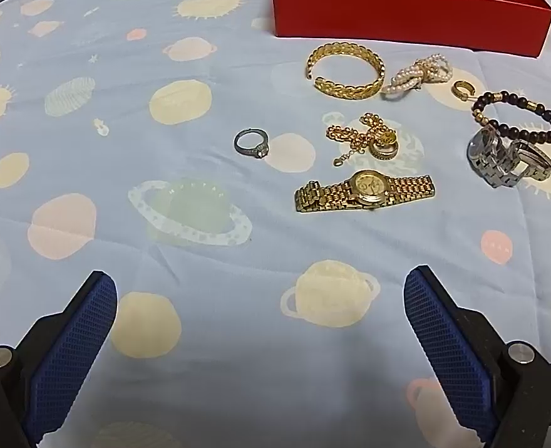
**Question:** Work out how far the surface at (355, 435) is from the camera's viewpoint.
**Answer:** 143 millimetres

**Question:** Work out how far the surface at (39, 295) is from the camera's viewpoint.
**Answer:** 180 millimetres

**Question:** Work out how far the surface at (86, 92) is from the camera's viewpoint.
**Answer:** 267 millimetres

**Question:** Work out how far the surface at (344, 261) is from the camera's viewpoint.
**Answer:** 186 millimetres

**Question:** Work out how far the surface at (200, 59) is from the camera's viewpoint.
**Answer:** 277 millimetres

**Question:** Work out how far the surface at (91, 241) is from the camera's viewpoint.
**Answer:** 197 millimetres

